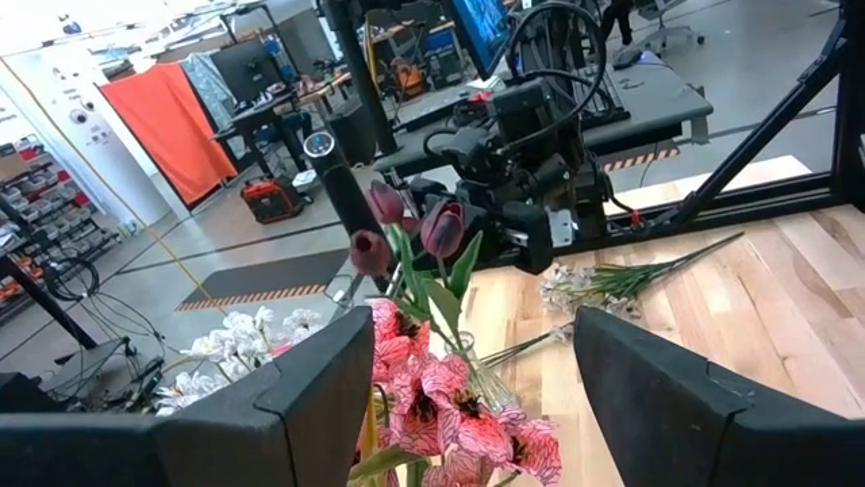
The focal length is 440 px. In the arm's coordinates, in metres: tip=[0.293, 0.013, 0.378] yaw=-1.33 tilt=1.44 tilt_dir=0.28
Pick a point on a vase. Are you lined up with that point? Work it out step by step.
Vase: at (496, 394)
Going straight down, the gripper lands: below the image
Gap right in the image ≈ -0.047 m
Gap up in the image ≈ 0.276 m
Image right, in the arm's axes = (cos(yaw), sin(yaw)) = (cos(-1.33), sin(-1.33)) = (0.238, -0.971)
Image up, in the arm's axes = (-sin(yaw), cos(yaw)) = (0.971, 0.238)
Move = gap right * image right + gap up * image up = -0.047 * (0.238, -0.971) + 0.276 * (0.971, 0.238) = (0.257, 0.111) m
New position = tip + move = (0.293, 0.013) + (0.257, 0.111) = (0.550, 0.124) m
Distance to move = sqrt(0.257^2 + 0.111^2) = 0.280 m
Lined up (within 0.02 m)? 0.280 >= 0.02, so no
